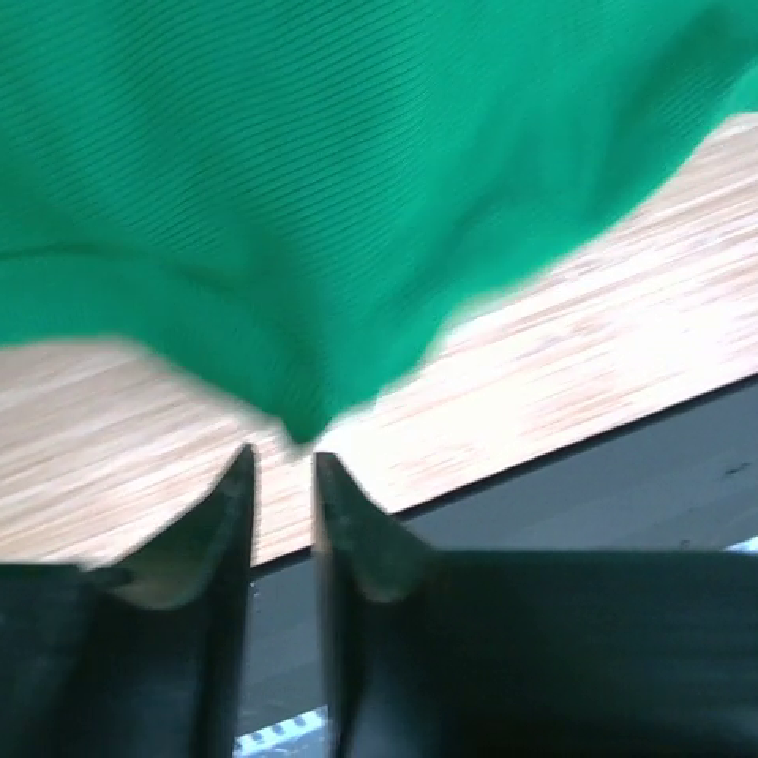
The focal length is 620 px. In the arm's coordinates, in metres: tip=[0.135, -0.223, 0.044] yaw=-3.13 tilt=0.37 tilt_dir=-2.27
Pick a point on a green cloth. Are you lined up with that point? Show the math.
Green cloth: pixel (262, 190)
Where the gripper would land: (266, 401)
Gap right in the picture ≈ 0.002 m
Gap up in the picture ≈ 0.055 m
Picture right, in the arm's axes = (cos(yaw), sin(yaw)) = (cos(-3.13), sin(-3.13)) = (-1.000, -0.012)
Picture up, in the arm's axes = (-sin(yaw), cos(yaw)) = (0.012, -1.000)
Move = gap right * picture right + gap up * picture up = 0.002 * (-1.000, -0.012) + 0.055 * (0.012, -1.000) = (-0.001, -0.055) m
Target = tip + move = (0.135, -0.223) + (-0.001, -0.055) = (0.134, -0.278) m
Length of the move = sqrt((-0.001)^2 + (-0.055)^2) = 0.055 m
Lined up (within 0.02 m)? 0.055 >= 0.02, so no
